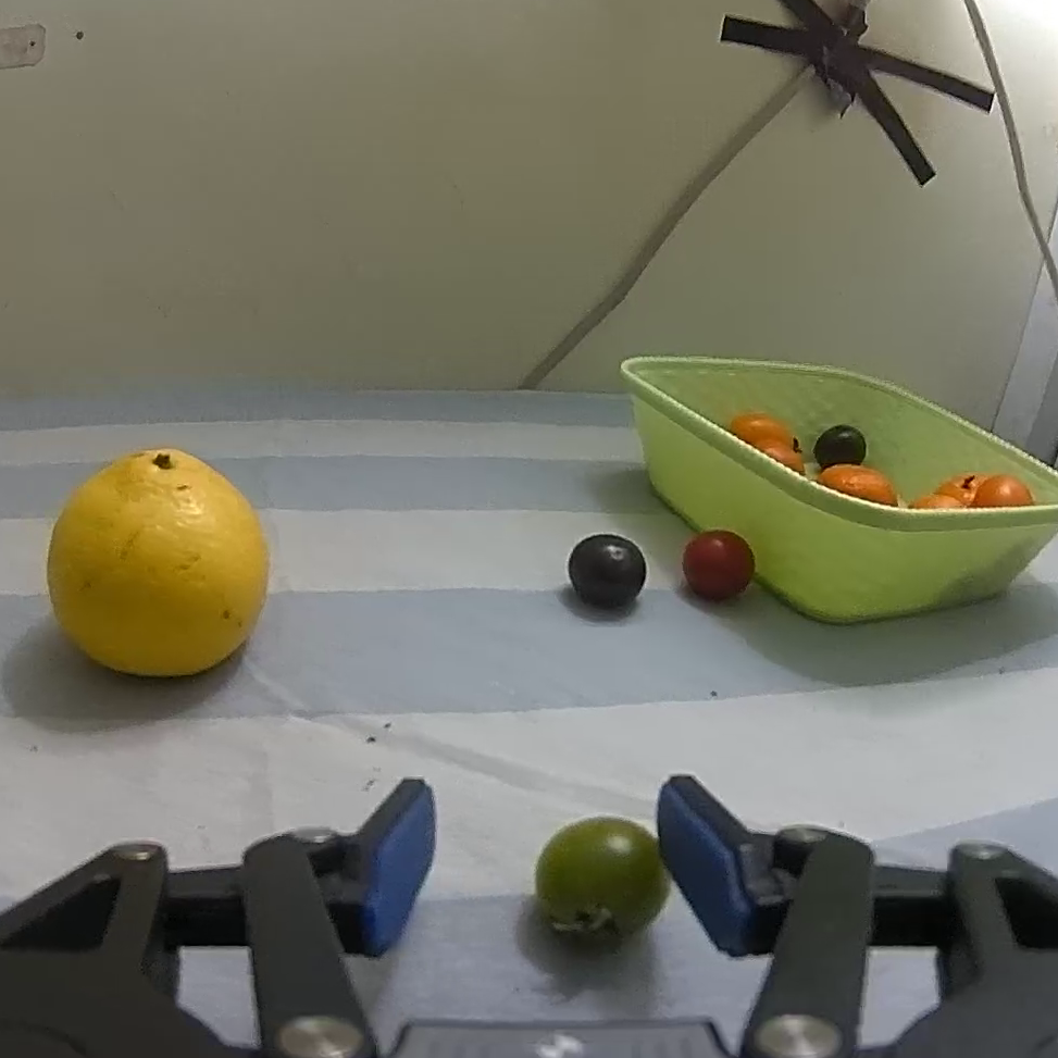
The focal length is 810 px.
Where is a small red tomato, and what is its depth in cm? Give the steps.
Location: (716, 563)
Edges: (682, 566), (755, 566)
Size in pixels = 755 - 682 = 73 px
Physical size ≈ 2.7 cm
Distance from the camera = focal length · physical size / size in pixels = 810 · 2.7 / 73 = 30.0 cm
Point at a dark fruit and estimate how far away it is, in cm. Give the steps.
Location: (607, 571)
Edges: (567, 573), (646, 573)
Size in pixels = 646 - 567 = 79 px
Physical size ≈ 2.7 cm
Distance from the camera = focal length · physical size / size in pixels = 810 · 2.7 / 79 = 27.7 cm
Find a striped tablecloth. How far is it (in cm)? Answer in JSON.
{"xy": [430, 666], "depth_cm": 23.9}
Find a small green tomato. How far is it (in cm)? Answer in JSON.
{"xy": [602, 878], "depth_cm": 15.6}
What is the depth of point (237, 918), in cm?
8.7
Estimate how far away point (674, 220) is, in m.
0.48
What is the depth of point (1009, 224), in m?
0.54
